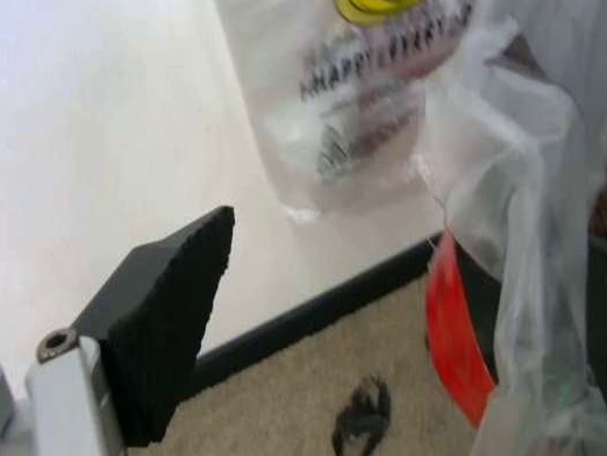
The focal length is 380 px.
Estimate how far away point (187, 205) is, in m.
0.440
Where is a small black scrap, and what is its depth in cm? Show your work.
Position in the image: (363, 424)
Endpoints: (342, 411), (383, 438)
Apparent size = sqrt((383 - 342)^2 + (438 - 411)^2) = 49 px
Actual size: about 6.1 cm
Distance from the camera = focal length * actual size / apparent size = 380 * 6.1 / 49 = 47.3 cm
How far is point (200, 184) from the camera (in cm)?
43.4
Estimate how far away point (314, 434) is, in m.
0.499
